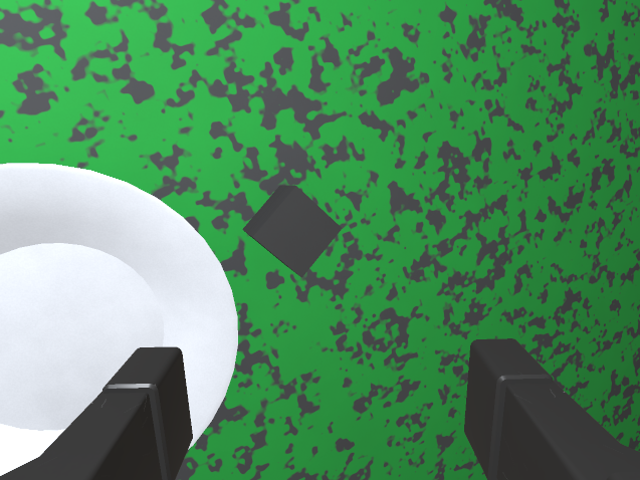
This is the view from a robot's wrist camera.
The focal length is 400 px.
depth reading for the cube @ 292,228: 7.9 in
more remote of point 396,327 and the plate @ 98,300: point 396,327
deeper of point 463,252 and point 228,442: point 463,252
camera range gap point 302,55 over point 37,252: 1.3 in
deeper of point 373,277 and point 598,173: point 598,173
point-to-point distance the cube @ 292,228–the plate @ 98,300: 4.1 in
